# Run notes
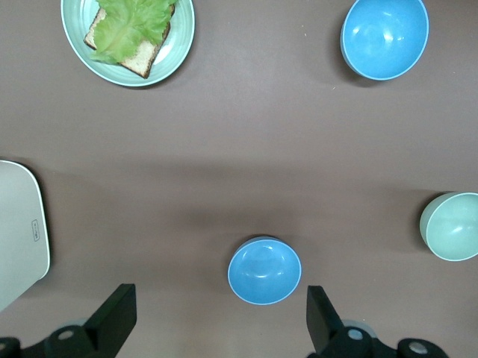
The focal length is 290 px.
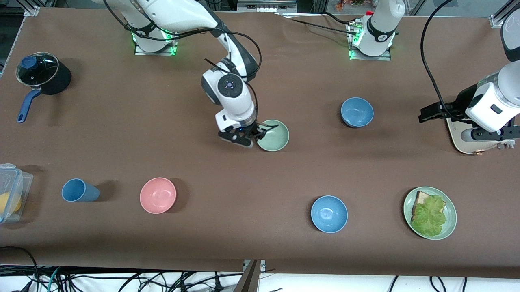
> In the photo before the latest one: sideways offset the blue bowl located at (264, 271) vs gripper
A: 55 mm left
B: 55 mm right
B
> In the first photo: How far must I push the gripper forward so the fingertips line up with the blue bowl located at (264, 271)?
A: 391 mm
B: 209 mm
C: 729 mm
A
